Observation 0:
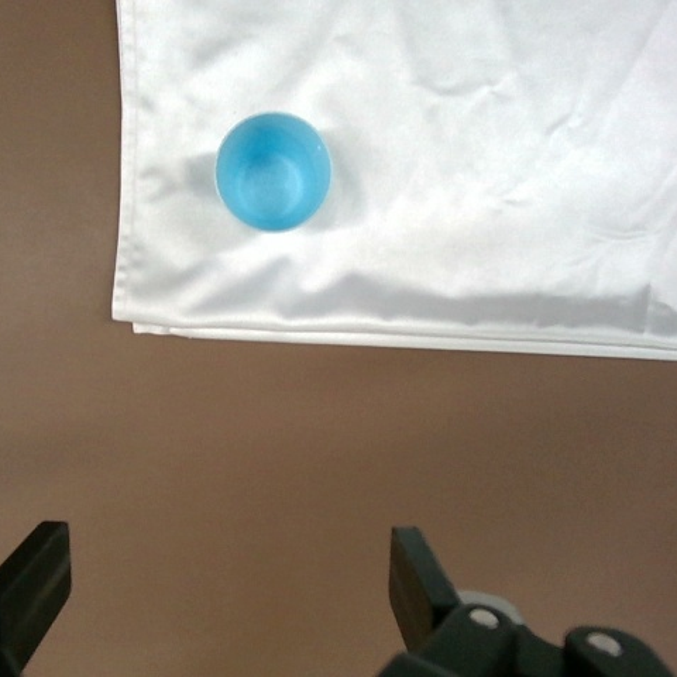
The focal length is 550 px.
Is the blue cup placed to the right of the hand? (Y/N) Y.
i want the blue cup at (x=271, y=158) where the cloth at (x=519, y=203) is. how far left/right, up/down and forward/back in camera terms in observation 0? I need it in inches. 7.9 right, 1.2 down and 0.5 forward
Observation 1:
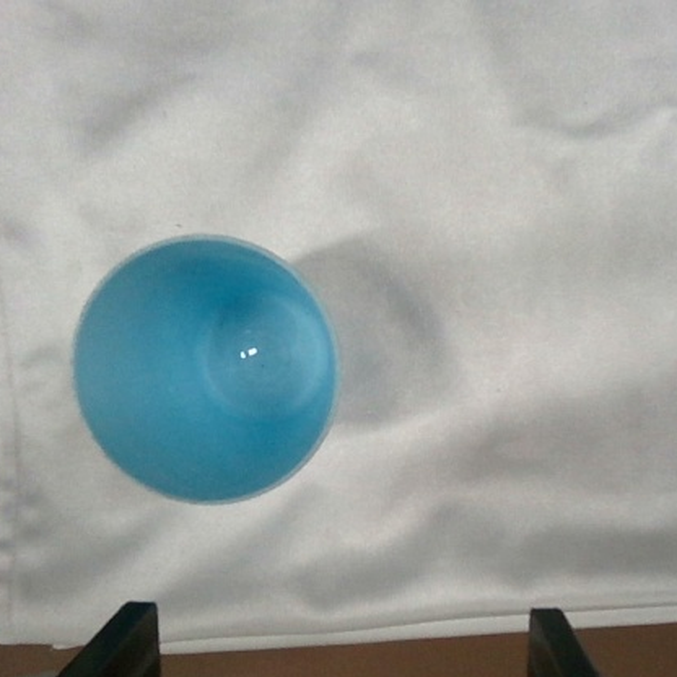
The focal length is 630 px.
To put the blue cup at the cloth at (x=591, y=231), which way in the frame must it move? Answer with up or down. up
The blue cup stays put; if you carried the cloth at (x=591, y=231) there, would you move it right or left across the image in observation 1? left
